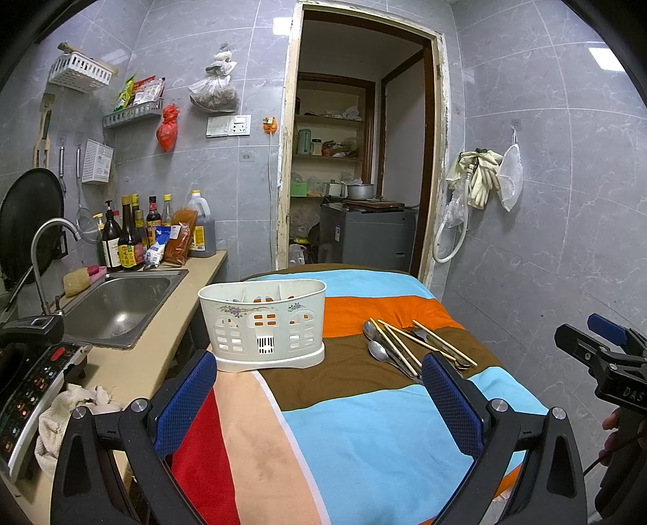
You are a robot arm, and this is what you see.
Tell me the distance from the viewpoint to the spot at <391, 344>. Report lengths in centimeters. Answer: roughly 41.5 cm
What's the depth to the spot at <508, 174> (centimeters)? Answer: roughly 65.0 cm
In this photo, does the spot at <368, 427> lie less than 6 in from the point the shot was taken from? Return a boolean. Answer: false
